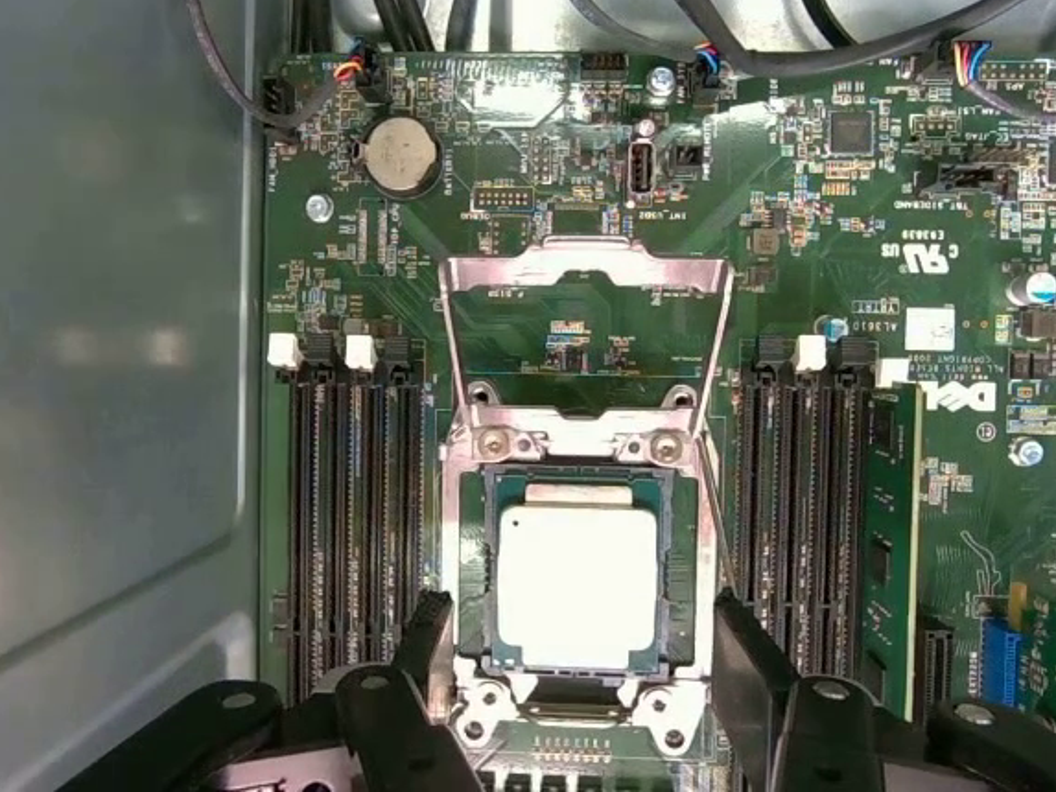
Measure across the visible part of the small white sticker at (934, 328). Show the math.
Real span ≈ 1.4 cm
Edge pixels: (905, 328), (955, 328)
Span in the image = 955 - 905 = 50 px
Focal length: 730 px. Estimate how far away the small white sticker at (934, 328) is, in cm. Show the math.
Distance from the camera = focal length · real span / span in the image = 730 · 1.4 / 50 = 20.4 cm
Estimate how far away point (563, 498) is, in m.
0.198
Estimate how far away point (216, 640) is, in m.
0.192
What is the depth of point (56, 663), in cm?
13.1
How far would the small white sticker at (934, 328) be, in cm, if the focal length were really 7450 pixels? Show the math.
Distance from the camera = focal length · real span / span in the image = 7450 · 1.4 / 50 = 208.6 cm
